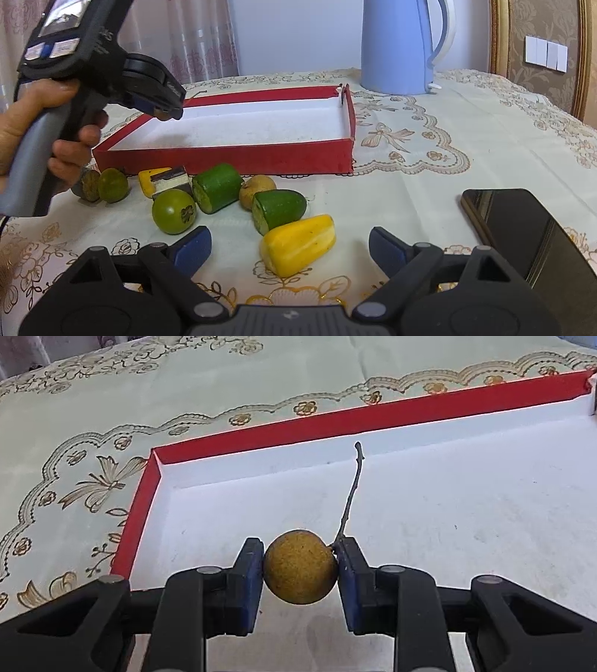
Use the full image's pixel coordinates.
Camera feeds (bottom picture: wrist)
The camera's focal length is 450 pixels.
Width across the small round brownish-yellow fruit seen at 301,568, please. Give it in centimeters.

2.3 cm

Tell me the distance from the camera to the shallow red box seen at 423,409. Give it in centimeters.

27.4 cm

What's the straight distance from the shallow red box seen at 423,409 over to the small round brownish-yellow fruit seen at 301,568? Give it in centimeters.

17.5 cm

